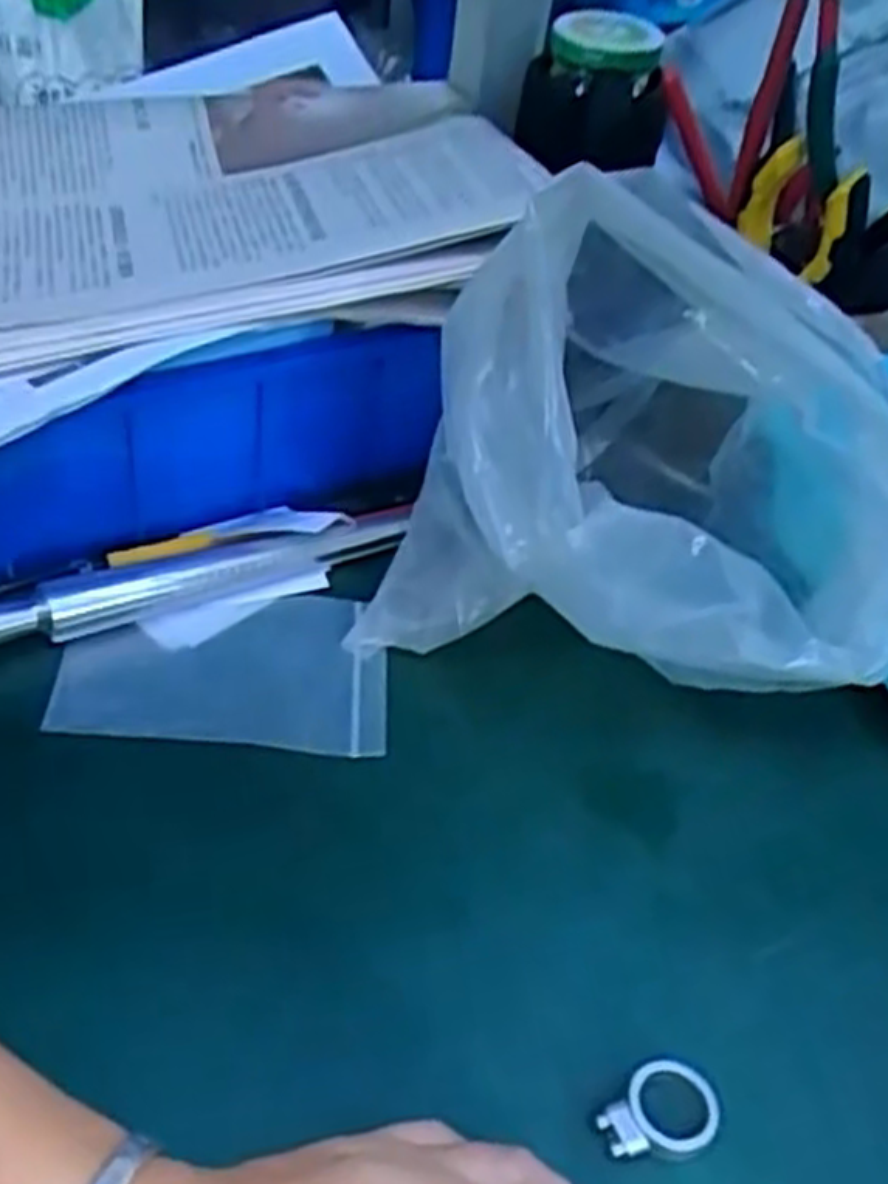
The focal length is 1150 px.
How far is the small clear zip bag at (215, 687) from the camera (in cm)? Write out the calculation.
Edges: (61, 654), (387, 685)
Actual span ≈ 12.8 cm
Apparent span = √((387 - 61)² + (685 - 654)²) = 327 px
Distance from the camera = focal length · actual span / apparent span = 1150 · 12.8 / 327 = 45.0 cm
